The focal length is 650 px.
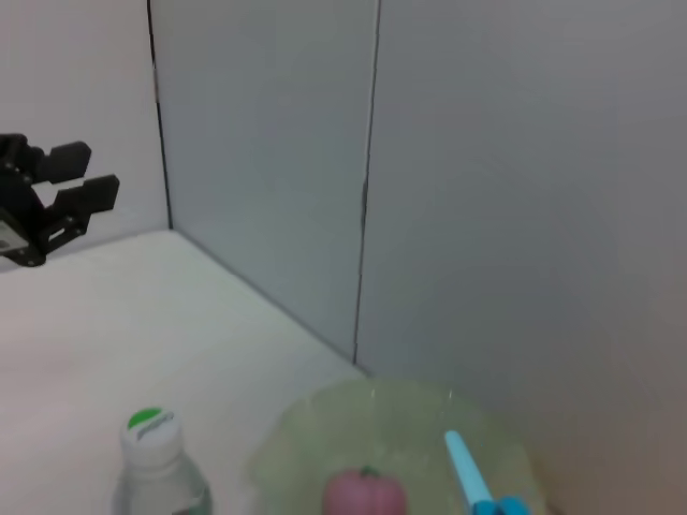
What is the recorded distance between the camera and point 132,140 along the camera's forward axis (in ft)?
2.800

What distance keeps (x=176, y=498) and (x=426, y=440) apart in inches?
10.20

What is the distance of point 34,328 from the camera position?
710mm

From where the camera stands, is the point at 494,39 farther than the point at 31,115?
No

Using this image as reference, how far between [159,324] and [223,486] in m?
0.248

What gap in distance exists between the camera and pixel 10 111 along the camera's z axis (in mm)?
746

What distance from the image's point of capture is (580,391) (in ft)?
1.568

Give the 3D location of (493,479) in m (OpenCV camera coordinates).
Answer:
(0.114, 0.177, 0.525)

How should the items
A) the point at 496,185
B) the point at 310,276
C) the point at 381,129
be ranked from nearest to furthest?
the point at 496,185, the point at 381,129, the point at 310,276

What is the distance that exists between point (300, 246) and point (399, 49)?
26.2 centimetres

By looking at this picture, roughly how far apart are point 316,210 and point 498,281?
0.731ft

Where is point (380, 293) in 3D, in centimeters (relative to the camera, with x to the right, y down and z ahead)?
(2.9, 3.3, 61.8)

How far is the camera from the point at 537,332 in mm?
489

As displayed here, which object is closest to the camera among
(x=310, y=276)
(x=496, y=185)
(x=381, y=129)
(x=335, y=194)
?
(x=496, y=185)

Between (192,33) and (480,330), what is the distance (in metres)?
0.463

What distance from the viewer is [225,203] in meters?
0.795

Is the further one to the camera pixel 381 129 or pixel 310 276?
pixel 310 276

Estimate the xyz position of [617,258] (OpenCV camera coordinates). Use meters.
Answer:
(0.171, -0.001, 0.420)

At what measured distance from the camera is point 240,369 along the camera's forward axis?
0.670 metres

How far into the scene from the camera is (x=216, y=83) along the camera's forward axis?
2.373ft

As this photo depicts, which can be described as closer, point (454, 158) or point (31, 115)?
point (454, 158)

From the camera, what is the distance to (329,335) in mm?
710

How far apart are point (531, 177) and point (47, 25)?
0.581 m
